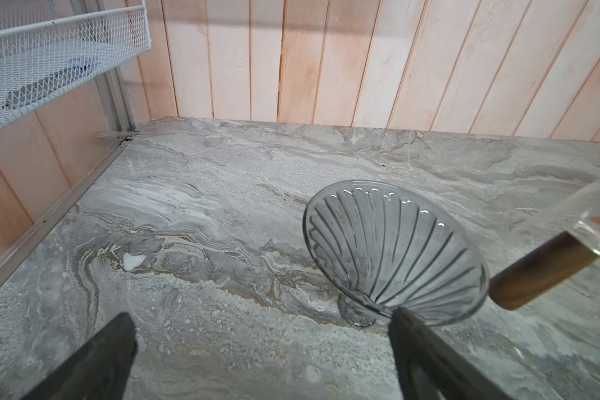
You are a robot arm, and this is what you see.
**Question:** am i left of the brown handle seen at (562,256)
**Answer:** yes

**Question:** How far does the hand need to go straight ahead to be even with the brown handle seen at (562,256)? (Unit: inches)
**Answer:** 2.6 in

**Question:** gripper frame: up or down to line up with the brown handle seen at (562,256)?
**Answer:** down

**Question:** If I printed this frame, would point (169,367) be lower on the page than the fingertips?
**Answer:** yes

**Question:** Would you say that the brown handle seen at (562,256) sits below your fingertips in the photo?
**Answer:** no

